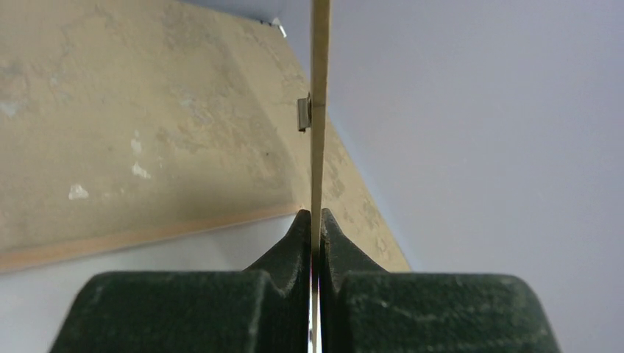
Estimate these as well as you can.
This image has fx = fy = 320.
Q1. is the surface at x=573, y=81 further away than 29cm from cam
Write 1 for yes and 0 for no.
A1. 1

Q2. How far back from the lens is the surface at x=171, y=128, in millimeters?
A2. 446mm

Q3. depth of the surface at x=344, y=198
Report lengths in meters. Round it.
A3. 0.65m

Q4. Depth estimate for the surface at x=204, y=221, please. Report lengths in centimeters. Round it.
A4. 42cm

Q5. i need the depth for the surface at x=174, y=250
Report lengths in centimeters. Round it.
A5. 37cm

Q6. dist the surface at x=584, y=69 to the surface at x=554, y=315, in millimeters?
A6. 422mm

